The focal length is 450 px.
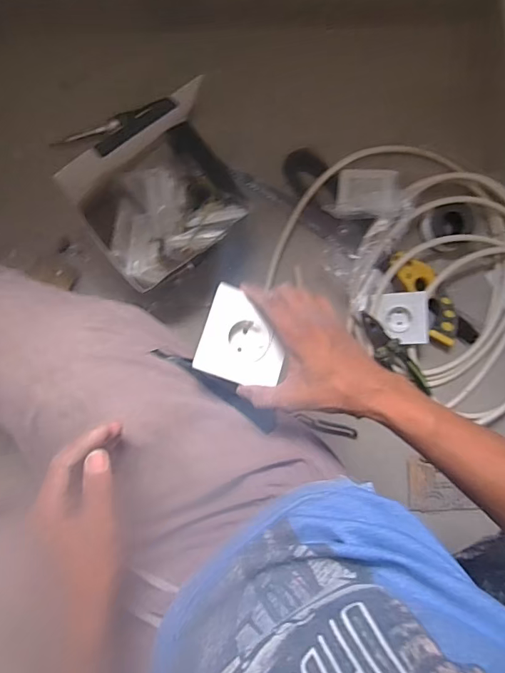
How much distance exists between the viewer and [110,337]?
0.459 meters

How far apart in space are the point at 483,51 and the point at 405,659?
86.6 centimetres

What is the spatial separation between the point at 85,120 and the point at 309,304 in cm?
56.0

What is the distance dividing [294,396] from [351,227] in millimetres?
438

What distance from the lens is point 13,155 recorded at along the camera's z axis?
2.377 ft

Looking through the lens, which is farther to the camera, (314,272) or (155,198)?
(314,272)

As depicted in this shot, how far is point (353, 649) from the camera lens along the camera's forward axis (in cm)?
25.8

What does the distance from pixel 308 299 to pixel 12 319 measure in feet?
0.967

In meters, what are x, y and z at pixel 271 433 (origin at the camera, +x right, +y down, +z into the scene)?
(0.020, 0.102, 0.474)

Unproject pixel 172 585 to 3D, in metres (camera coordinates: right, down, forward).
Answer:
(-0.076, 0.237, 0.429)

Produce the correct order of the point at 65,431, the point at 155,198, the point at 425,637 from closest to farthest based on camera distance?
1. the point at 425,637
2. the point at 65,431
3. the point at 155,198

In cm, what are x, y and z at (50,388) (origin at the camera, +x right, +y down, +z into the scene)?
(-19.5, 5.0, 43.5)

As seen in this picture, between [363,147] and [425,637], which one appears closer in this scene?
[425,637]

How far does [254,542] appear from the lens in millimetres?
402

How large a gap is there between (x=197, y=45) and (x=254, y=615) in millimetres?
754

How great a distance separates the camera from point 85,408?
1.408 ft

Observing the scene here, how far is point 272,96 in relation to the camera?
730 millimetres

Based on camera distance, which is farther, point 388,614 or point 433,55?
point 433,55

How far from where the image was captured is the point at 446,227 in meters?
0.784

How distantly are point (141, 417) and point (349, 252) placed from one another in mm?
484

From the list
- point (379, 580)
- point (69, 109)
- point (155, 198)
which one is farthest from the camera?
point (69, 109)

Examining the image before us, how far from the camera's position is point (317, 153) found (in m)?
0.770

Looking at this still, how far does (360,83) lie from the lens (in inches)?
29.42
